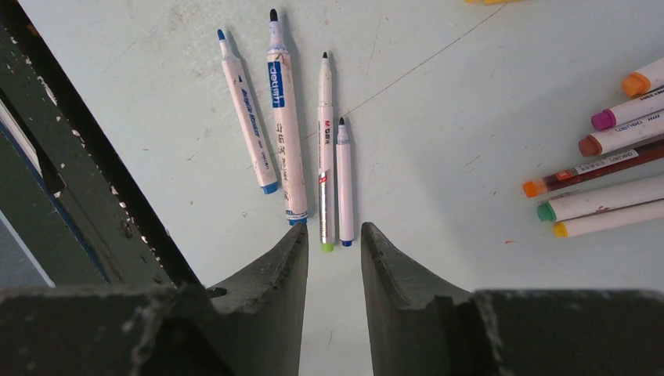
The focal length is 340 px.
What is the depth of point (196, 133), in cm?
24.7
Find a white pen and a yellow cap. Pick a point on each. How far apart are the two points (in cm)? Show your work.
White pen: at (236, 77), depth ~ 22.0 cm
Yellow cap: at (559, 227), depth ~ 20.2 cm
Gap in the image plane ~ 22.2 cm
Depth gap = 22.0 - 20.2 = 1.8 cm
Total distance = sqrt(gap in the image plane**2 + depth gap**2) = sqrt(22.2**2 + 1.8**2) = 22.3 cm
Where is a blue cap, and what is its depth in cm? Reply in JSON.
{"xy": [270, 188], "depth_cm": 23.6}
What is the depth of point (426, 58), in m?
0.20
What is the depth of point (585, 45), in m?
0.18
